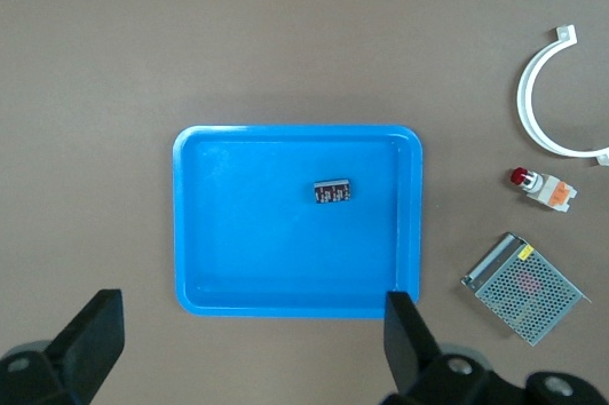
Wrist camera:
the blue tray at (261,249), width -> 33.3 cm
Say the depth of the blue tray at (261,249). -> 62.9 cm
